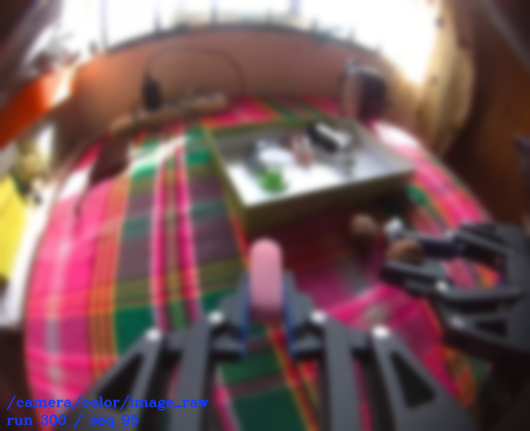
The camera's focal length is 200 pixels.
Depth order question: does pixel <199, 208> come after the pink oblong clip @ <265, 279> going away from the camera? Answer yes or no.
yes

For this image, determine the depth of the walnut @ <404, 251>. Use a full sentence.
The z-distance from the camera to the walnut @ <404, 251> is 0.116 m.

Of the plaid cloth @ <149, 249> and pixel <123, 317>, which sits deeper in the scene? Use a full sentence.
Of the pair the plaid cloth @ <149, 249> and pixel <123, 317>, the one farther out is the plaid cloth @ <149, 249>.

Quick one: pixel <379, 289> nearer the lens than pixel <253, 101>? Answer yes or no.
yes

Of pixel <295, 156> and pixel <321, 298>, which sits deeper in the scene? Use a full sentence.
Between pixel <295, 156> and pixel <321, 298>, the greater distance from the camera belongs to pixel <295, 156>.

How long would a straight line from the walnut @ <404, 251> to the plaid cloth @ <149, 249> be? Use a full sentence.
Taking depth into account, the walnut @ <404, 251> and the plaid cloth @ <149, 249> are 0.199 m apart.

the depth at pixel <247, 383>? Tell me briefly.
In camera coordinates, pixel <247, 383> has a depth of 0.097 m.

